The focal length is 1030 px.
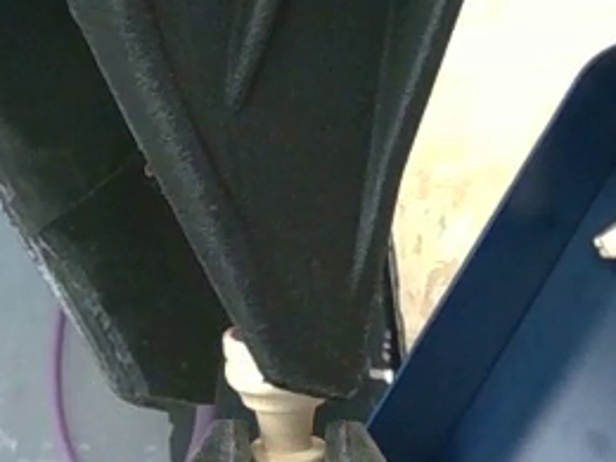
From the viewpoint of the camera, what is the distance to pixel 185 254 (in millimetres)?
153

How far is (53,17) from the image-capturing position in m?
0.15

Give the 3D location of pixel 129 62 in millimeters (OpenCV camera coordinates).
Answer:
(-19, -17, 109)

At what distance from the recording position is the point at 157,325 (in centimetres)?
14.8

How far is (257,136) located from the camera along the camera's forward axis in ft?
0.38

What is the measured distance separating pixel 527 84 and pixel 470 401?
0.13 metres

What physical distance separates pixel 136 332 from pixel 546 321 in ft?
0.83

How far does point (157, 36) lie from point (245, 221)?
0.02 meters

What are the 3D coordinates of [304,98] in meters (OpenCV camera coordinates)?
(0.000, -0.015, 0.121)

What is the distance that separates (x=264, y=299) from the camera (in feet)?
0.38

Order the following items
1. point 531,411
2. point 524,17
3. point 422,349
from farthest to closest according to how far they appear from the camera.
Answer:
1. point 524,17
2. point 531,411
3. point 422,349

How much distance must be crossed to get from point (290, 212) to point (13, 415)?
1.386 feet

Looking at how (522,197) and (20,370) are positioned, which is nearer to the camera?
(522,197)

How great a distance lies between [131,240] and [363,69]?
0.04 m

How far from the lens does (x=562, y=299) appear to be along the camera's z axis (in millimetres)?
373

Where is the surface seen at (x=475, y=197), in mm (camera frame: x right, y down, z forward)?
(67, -13, 417)

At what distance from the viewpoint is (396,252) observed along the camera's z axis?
1.404ft

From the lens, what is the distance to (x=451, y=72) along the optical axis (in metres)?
0.45

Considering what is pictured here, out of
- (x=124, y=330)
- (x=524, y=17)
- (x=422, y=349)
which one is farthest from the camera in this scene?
(x=524, y=17)

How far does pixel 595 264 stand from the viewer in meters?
0.37

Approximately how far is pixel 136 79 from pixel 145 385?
0.05 meters

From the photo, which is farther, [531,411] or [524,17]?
[524,17]

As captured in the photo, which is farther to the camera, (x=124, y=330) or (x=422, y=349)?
(x=422, y=349)
